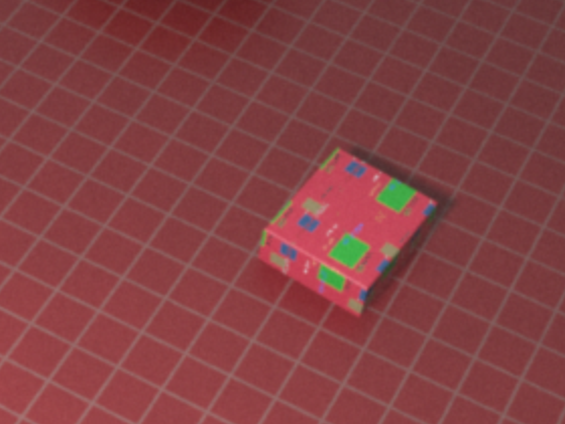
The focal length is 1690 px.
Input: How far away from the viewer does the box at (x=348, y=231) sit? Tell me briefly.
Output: From the lens, the box at (x=348, y=231) is about 1013 mm away.
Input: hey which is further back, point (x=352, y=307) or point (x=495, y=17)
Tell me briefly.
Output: Of point (x=352, y=307) and point (x=495, y=17), the one sitting further away is point (x=495, y=17).
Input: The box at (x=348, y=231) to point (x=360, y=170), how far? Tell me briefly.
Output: The actual distance between the box at (x=348, y=231) and point (x=360, y=170) is close to 50 mm.
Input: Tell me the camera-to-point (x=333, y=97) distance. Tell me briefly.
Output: The camera sees point (x=333, y=97) at a depth of 1123 mm.
